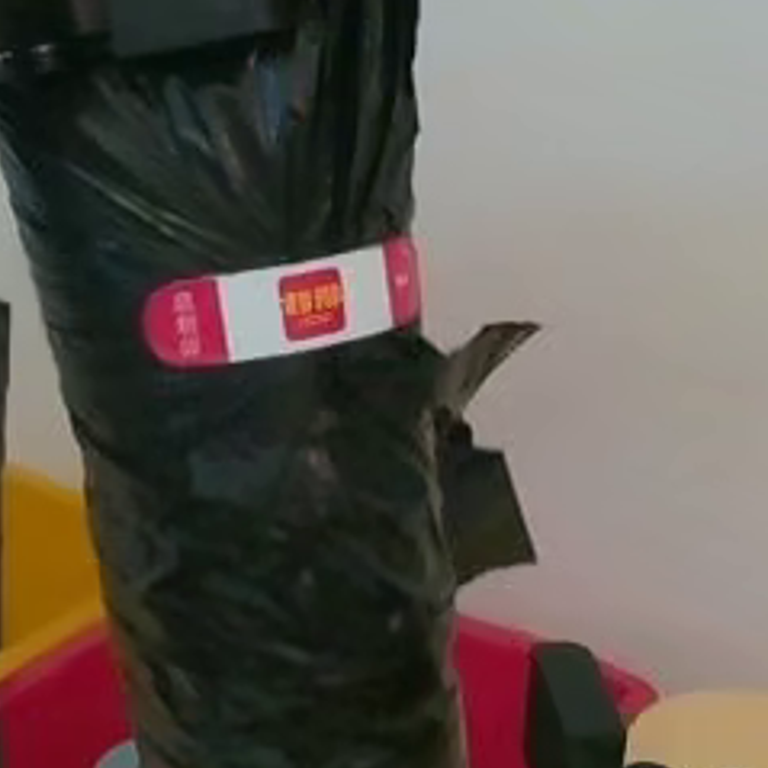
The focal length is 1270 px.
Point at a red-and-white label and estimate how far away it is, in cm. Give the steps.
Position in the image: (277, 310)
Edge pixels: (146, 335), (420, 282)
Span in the image = sqrt((420 - 146)^2 + (335 - 282)^2) = 279 px
Actual span ≈ 3.3 cm
Distance = focal length * actual span / span in the image = 1270 * 3.3 / 279 = 15.0 cm
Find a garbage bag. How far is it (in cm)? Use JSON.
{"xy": [277, 541], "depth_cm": 14.9}
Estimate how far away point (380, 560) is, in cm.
15.1
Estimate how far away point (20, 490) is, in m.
0.573
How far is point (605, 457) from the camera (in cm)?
49.5
